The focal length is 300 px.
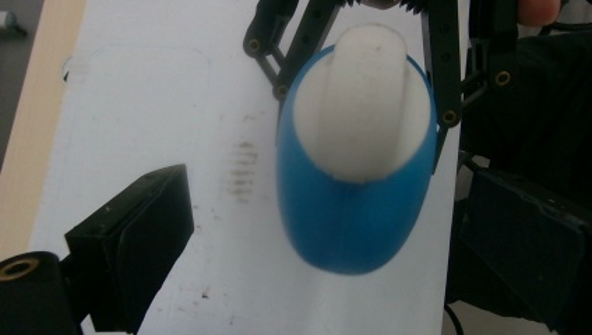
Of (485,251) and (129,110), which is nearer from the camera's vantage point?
(485,251)

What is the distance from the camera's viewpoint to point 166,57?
0.392 metres

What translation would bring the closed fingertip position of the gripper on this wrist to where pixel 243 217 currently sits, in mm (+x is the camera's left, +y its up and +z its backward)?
(70, -49, -237)

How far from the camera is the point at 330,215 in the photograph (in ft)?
0.297

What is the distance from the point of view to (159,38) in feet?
1.303

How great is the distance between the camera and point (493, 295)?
1.350ft

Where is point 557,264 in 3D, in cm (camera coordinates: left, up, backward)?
(-5.5, -2.0, -6.3)

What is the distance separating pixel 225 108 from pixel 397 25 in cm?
22.8

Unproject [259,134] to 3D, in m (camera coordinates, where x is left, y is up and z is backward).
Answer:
(0.044, 0.039, -0.362)

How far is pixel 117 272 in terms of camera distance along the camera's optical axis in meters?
0.062

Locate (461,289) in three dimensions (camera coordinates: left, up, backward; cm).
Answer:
(-23.2, -17.1, -42.3)

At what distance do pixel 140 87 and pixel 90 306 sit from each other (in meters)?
0.389

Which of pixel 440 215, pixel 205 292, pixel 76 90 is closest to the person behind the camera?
pixel 440 215

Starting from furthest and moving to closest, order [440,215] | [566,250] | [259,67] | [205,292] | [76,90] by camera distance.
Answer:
1. [76,90]
2. [259,67]
3. [205,292]
4. [440,215]
5. [566,250]

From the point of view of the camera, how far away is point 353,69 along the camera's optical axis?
6.7 centimetres

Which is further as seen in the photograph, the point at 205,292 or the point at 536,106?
the point at 536,106

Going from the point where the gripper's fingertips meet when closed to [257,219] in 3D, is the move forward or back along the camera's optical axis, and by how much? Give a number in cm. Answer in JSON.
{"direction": "forward", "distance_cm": 23.5}

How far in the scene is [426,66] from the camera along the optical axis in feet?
0.401

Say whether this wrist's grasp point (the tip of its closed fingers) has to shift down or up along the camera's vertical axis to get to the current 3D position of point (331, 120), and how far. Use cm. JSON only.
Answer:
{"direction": "up", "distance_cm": 1.8}

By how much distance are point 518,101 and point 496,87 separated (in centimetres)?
39.8

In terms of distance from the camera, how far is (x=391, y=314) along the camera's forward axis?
12.47 inches

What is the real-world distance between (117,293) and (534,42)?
59.2 cm

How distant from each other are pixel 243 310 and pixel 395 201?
30.5 cm

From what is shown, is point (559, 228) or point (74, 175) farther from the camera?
point (74, 175)

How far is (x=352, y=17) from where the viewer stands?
1.199 feet

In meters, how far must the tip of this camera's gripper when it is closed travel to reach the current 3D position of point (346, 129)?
0.046

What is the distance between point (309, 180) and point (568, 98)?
1.634ft
